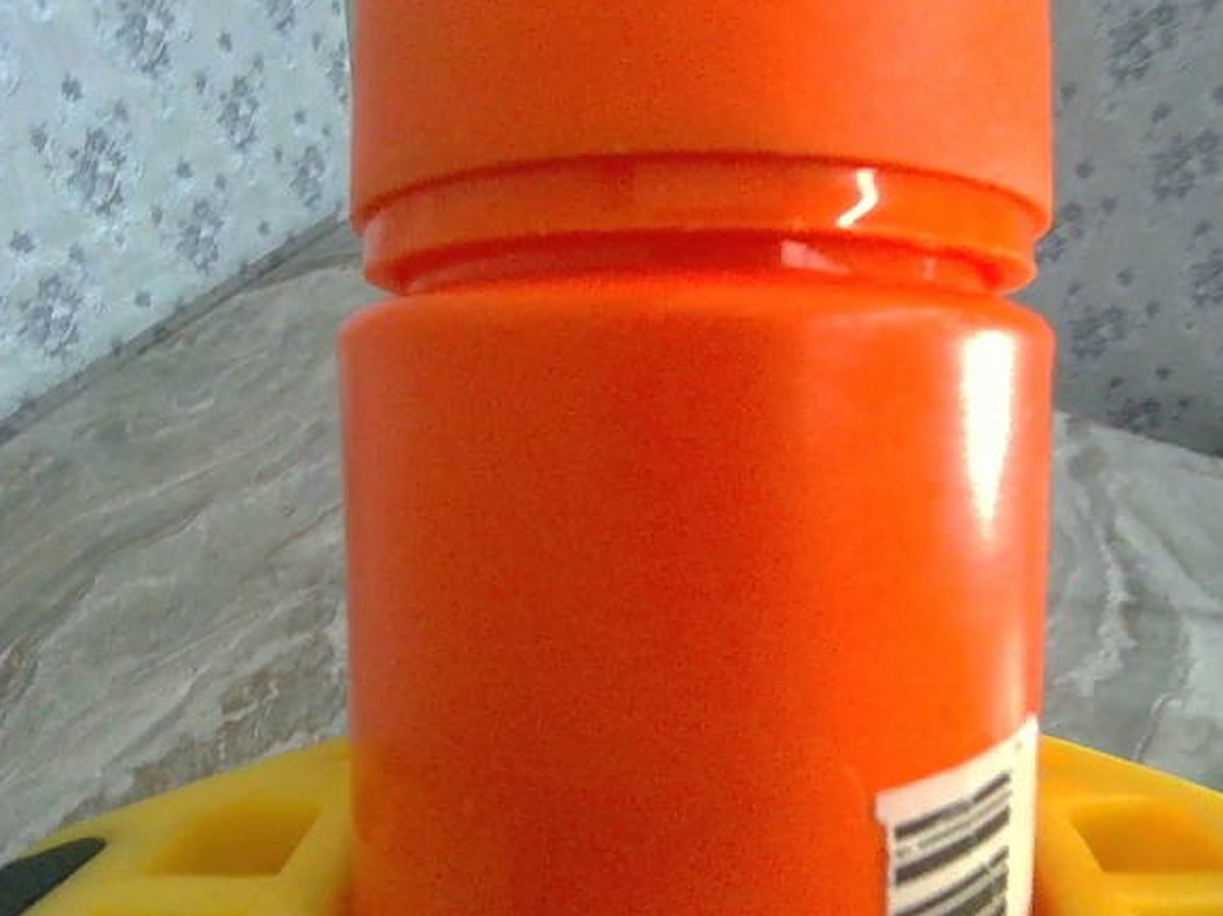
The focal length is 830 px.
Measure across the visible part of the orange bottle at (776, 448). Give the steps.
Physical span ≈ 5.0 cm
Endpoints: (345, 448), (1048, 448)
Span in the image = 1048 - 345 = 703 px
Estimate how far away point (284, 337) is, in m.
0.54
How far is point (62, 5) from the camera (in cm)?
42.5
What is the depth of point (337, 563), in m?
0.41
